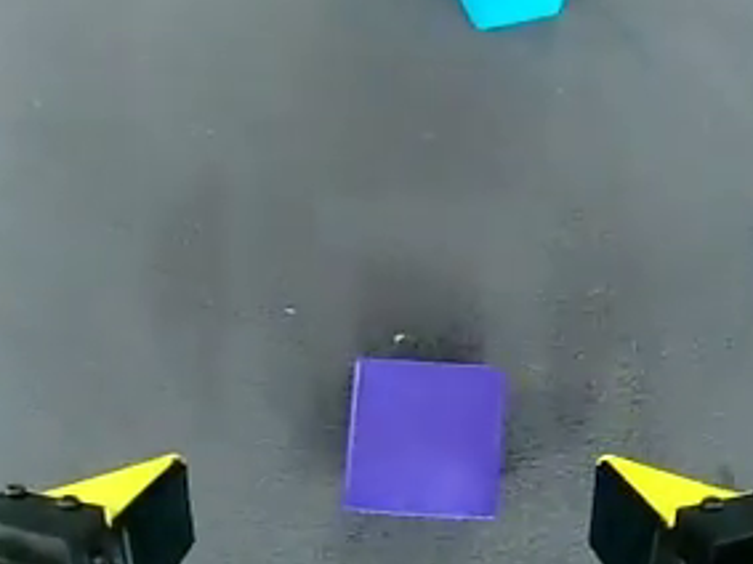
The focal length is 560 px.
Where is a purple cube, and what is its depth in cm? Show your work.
Location: (424, 437)
Edge pixels: (347, 433), (503, 444)
Span in the image = sqrt((503 - 347)^2 + (444 - 433)^2) = 156 px
True span ≈ 3.0 cm
Depth = focal length * true span / span in the image = 560 * 3.0 / 156 = 10.8 cm
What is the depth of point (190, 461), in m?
0.13
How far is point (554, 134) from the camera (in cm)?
15.5
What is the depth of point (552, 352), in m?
0.14
